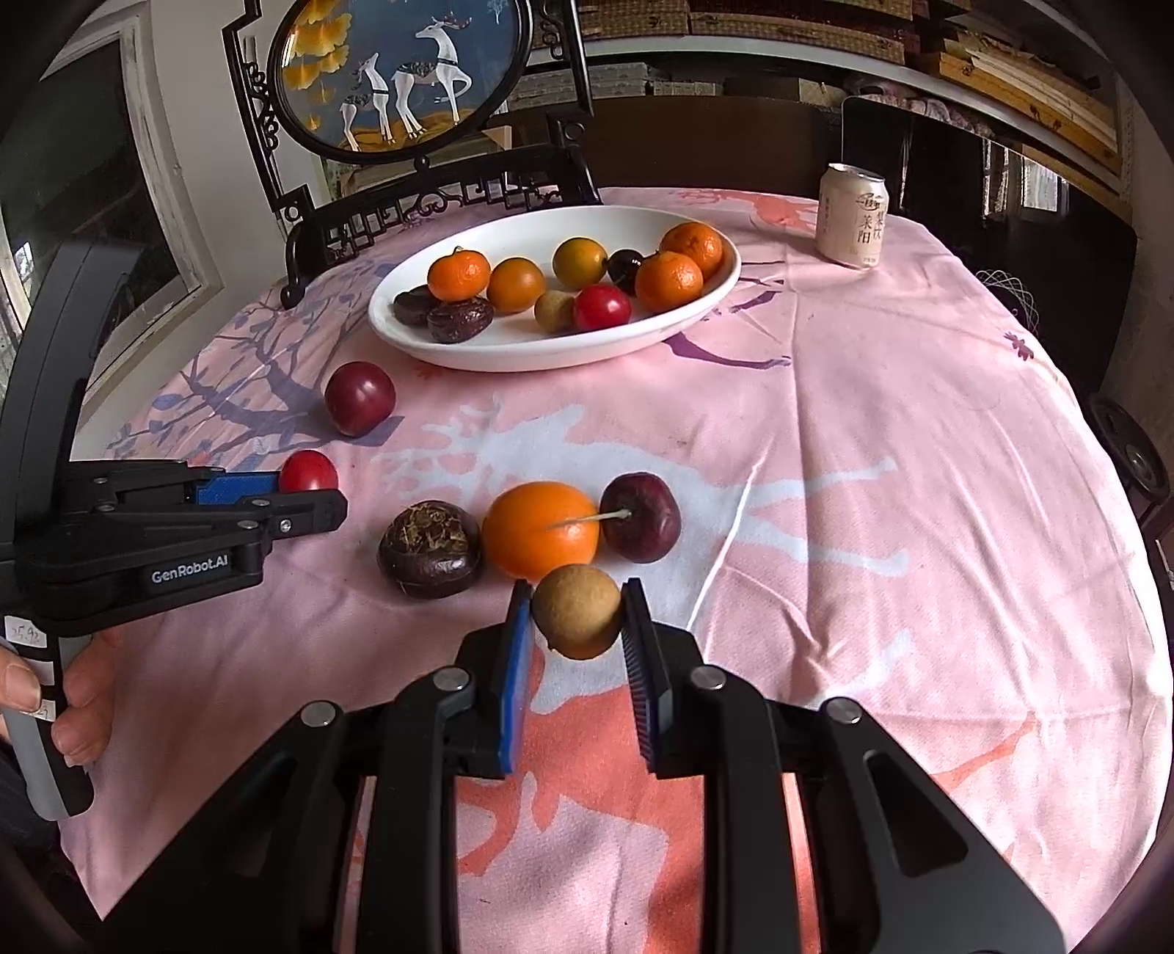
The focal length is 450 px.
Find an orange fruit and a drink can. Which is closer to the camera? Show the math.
Orange fruit: at (523, 541), depth ≈ 14.4 cm
Drink can: at (853, 197), depth ≈ 27.2 cm
Depths: 14.4 < 27.2
Closer to the camera: orange fruit
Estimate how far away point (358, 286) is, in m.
0.401
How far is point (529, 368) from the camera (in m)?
0.224
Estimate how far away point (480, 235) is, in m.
0.358
